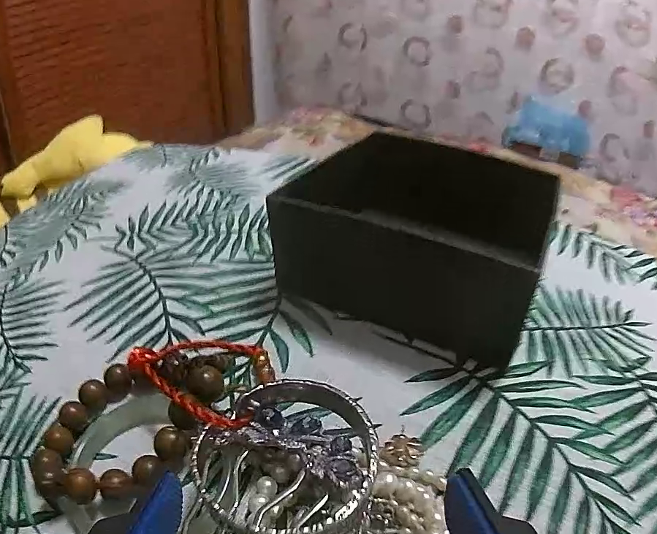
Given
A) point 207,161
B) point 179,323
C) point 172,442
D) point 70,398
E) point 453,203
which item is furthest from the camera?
point 207,161

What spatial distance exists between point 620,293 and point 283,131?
1229 millimetres

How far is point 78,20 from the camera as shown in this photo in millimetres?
835

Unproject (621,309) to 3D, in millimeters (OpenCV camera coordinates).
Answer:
(180, 17, 236)

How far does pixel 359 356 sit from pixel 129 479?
0.11 meters

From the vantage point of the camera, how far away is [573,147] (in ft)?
5.54

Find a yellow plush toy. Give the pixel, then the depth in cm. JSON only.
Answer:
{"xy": [53, 170], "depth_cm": 63.8}

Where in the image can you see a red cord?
(184,399)

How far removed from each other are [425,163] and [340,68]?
6.733ft

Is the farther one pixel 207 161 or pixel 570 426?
pixel 207 161

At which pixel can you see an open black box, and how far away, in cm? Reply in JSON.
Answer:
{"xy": [419, 236], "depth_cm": 18.2}

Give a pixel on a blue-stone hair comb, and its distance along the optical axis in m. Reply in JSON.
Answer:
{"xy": [294, 455], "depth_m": 0.139}

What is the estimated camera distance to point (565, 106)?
1724 mm

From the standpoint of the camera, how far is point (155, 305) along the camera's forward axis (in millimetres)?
238

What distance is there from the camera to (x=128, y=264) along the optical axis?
275 millimetres

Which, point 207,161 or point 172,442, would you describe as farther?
point 207,161

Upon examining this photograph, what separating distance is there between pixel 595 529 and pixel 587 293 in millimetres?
157

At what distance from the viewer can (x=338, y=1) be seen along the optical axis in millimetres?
1931

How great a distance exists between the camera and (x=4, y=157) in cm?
80.1

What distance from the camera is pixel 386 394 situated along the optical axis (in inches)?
7.25

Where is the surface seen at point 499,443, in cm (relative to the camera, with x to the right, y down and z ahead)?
(7.0, 6.8, 16.2)

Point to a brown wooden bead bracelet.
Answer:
(75, 448)
